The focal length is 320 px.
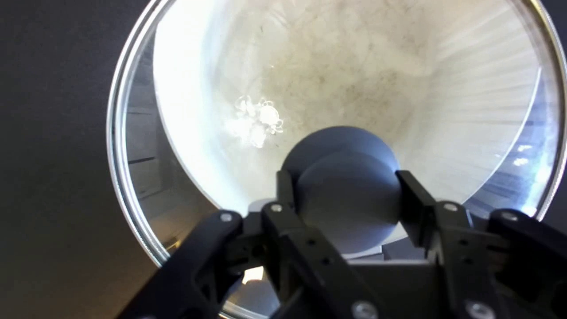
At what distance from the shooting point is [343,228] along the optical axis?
0.504 feet

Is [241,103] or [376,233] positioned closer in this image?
[376,233]

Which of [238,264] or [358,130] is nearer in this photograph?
[238,264]

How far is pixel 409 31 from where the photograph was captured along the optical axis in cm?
23.8

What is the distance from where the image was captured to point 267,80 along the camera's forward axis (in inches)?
10.14

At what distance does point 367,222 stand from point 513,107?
0.14 m

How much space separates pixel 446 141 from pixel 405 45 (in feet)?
0.26

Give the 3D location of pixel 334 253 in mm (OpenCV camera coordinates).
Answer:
(14, 26, 92)

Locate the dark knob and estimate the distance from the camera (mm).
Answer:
(347, 203), 151 mm

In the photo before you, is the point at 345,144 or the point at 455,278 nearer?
the point at 455,278

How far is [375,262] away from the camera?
0.322ft

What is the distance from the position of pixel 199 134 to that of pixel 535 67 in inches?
9.09

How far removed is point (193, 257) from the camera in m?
0.10

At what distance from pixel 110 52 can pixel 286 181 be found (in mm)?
230

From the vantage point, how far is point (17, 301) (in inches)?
15.31

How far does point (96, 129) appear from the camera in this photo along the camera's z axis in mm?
312

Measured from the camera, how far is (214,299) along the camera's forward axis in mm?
100

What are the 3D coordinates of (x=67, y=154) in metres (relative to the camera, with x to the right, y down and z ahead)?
(-0.215, -0.006, 0.321)
